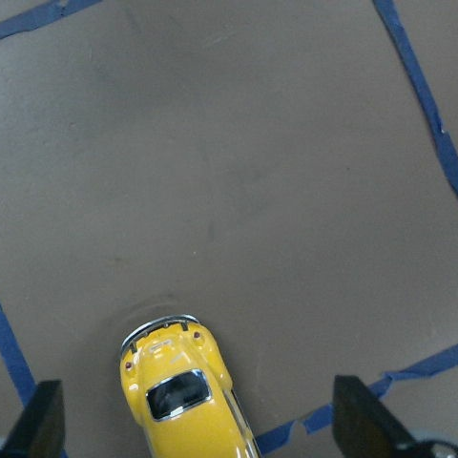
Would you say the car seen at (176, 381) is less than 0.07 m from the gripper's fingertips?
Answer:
yes
